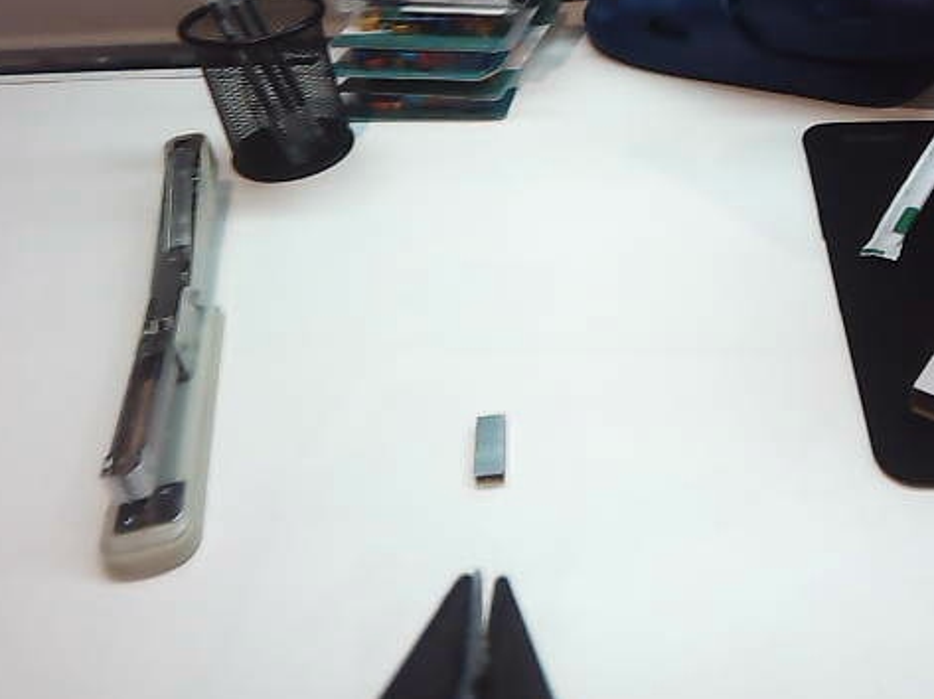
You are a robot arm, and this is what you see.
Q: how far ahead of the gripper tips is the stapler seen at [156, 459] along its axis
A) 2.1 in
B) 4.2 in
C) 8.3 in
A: C
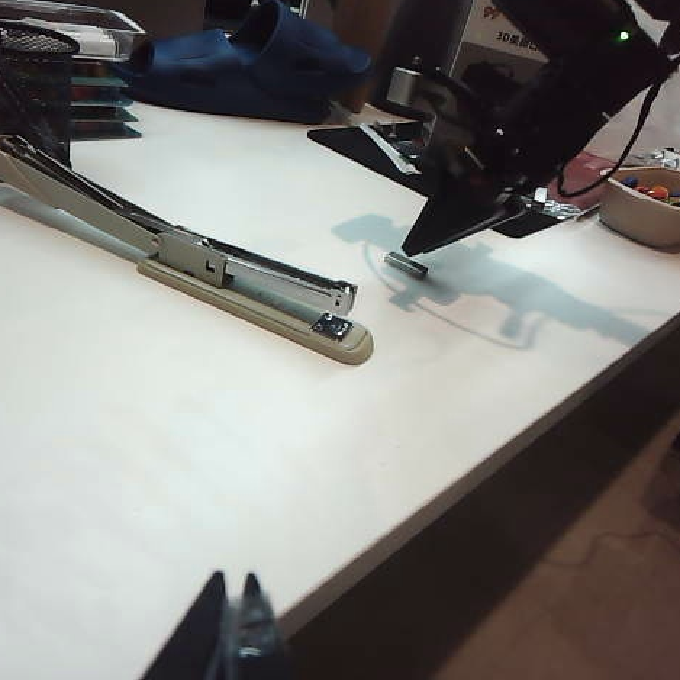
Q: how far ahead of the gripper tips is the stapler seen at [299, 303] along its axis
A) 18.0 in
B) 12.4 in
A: B
